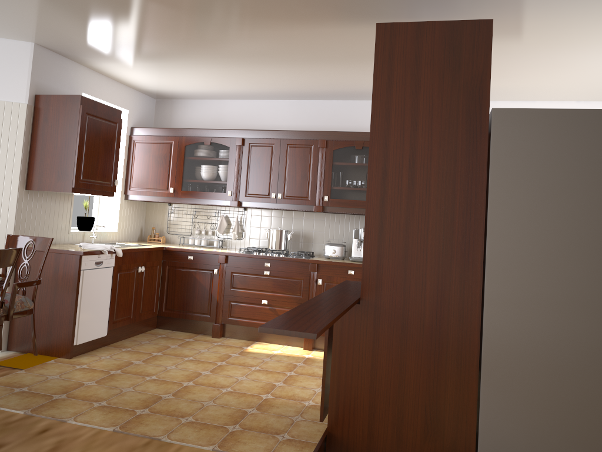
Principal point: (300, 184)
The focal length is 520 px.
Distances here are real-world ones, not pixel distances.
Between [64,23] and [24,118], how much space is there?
92cm

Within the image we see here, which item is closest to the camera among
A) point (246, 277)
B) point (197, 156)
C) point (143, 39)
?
point (143, 39)

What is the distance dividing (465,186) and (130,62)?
3.29m

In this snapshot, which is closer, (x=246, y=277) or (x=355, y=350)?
(x=355, y=350)

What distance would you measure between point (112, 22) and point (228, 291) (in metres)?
2.62

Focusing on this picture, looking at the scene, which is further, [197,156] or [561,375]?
[197,156]

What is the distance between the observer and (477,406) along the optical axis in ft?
7.82

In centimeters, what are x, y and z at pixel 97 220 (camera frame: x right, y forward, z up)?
(-214, 546, -38)

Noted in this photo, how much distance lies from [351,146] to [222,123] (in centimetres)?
163

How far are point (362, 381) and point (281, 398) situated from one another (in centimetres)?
104

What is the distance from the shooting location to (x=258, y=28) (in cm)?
355

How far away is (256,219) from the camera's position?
5.57 metres

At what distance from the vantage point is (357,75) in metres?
4.49

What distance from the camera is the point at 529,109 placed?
2440mm

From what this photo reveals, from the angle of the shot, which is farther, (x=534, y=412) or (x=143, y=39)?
(x=143, y=39)

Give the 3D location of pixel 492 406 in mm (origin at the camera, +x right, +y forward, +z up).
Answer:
(876, 2371, -1014)

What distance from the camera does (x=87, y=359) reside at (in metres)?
3.94

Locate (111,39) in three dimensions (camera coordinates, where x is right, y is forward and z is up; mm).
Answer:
(-1448, 3981, 1111)

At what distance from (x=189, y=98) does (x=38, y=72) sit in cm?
182

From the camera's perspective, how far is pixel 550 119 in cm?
241

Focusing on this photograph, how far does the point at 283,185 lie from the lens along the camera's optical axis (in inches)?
199

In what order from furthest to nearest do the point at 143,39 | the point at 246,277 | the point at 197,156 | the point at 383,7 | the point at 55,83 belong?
1. the point at 197,156
2. the point at 246,277
3. the point at 55,83
4. the point at 143,39
5. the point at 383,7

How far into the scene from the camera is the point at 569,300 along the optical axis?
2.33 meters
